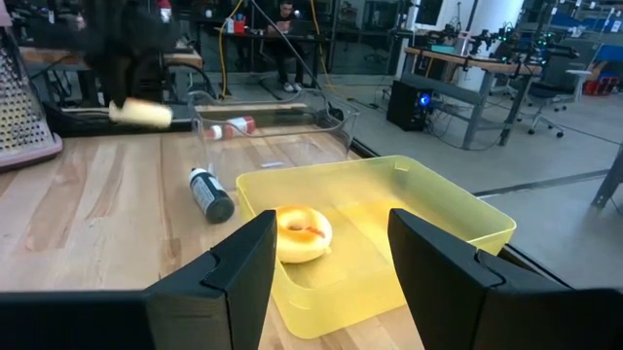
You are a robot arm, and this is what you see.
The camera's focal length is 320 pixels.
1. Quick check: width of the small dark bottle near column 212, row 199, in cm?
The small dark bottle near column 212, row 199: about 3.6 cm.
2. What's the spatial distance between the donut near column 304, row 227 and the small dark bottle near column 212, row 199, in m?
Close to 0.114 m.
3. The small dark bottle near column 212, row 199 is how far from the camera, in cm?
The camera is 37.5 cm from the small dark bottle near column 212, row 199.
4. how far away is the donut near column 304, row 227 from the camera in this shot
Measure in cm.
35.7 cm.
